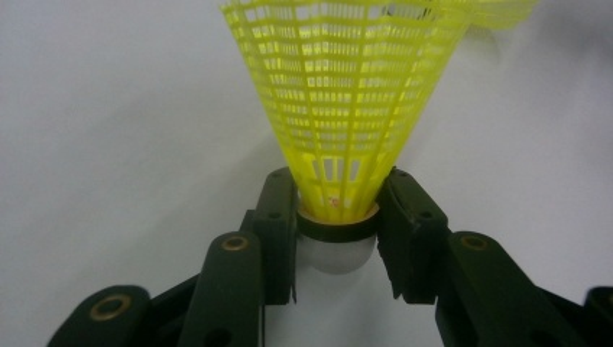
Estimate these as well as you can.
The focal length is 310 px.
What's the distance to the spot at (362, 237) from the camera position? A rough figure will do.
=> 9 cm
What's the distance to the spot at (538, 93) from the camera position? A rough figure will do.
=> 20 cm
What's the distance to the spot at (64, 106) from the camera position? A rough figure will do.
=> 13 cm
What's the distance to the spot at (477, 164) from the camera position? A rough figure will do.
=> 16 cm
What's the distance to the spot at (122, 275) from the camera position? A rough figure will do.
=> 11 cm
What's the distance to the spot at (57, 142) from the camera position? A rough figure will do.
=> 12 cm
